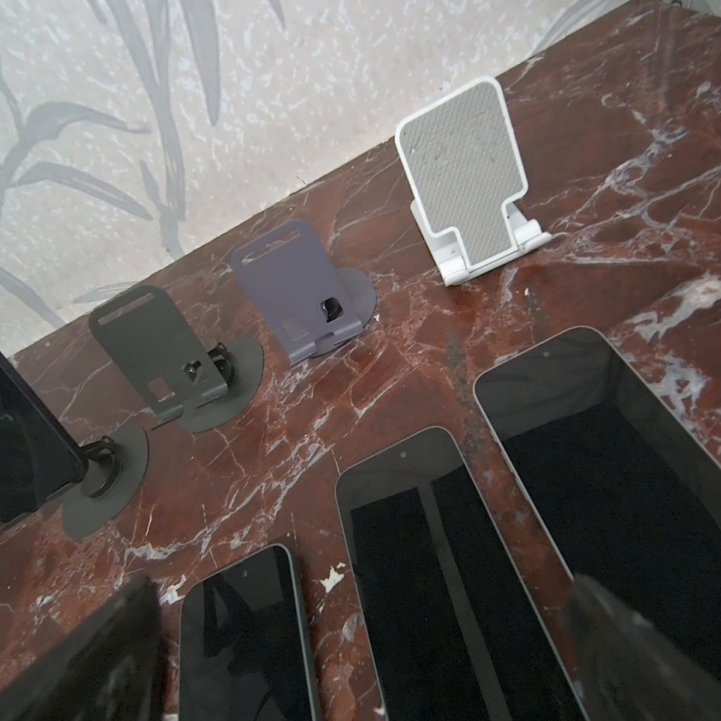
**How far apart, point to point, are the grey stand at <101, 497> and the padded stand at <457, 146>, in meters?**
0.346 m or so.

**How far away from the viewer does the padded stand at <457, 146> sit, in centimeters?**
24.5 cm, roughly.

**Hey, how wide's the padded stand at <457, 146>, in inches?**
Looks like 2.6 in.

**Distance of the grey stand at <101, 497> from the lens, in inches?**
That's 12.4 in.

